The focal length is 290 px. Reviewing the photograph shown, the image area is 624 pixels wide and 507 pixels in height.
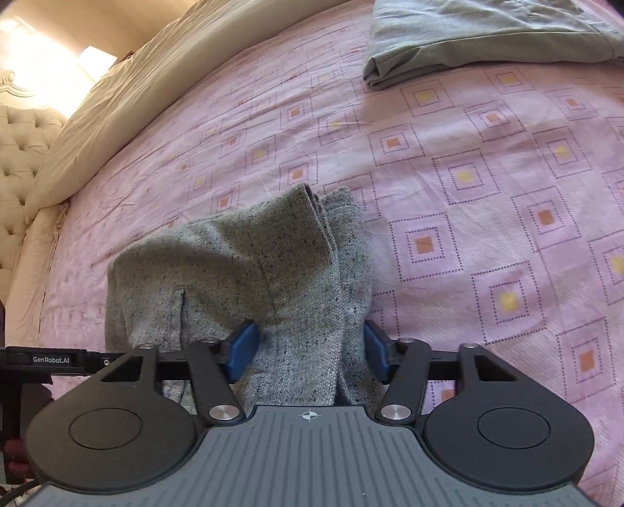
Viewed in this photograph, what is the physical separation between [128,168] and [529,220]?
0.615 meters

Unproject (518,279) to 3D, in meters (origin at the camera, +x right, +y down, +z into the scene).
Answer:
(0.106, 0.009, 0.120)

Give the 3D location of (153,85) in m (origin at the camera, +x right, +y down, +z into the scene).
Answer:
(-0.331, -0.375, 0.472)

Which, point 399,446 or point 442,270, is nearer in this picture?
point 399,446

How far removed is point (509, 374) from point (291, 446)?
0.064 metres

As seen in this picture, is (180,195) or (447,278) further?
(180,195)

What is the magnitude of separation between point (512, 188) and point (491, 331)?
86 mm

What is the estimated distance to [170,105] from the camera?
50.4cm

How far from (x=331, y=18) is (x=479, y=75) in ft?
0.964

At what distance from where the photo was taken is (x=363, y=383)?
0.123 m

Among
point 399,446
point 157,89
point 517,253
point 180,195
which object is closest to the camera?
point 399,446

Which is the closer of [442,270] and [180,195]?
[442,270]

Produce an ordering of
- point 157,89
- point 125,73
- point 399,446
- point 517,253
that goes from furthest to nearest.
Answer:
point 125,73 → point 157,89 → point 517,253 → point 399,446

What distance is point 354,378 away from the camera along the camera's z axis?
124 mm

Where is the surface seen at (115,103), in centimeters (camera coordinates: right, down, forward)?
(-61.0, -49.8, 66.5)

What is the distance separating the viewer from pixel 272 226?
0.146 metres

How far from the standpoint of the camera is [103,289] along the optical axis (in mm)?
335

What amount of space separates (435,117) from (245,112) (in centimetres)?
22.4

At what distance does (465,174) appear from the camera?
0.514 ft

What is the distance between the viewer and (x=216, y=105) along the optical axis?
36.9 cm

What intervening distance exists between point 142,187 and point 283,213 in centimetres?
35.0

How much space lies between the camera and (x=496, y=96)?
6.40 inches

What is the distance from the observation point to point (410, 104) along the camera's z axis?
199 mm
